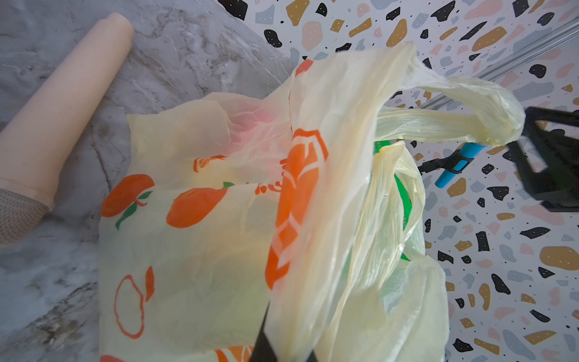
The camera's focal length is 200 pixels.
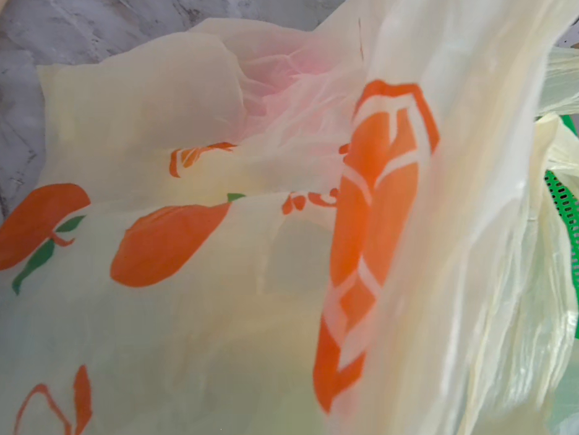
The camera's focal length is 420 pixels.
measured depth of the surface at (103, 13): 28.8 centimetres.
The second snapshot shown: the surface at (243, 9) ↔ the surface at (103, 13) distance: 10.9 centimetres.
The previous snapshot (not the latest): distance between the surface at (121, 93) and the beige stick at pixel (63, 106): 6.9 centimetres.
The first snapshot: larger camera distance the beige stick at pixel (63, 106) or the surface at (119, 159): The surface at (119, 159).
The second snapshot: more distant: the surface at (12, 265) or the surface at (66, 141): The surface at (66, 141).
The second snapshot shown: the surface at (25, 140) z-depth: 24.5 centimetres.
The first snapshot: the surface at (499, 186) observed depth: 58.4 centimetres.
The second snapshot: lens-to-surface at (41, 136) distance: 24.9 centimetres.
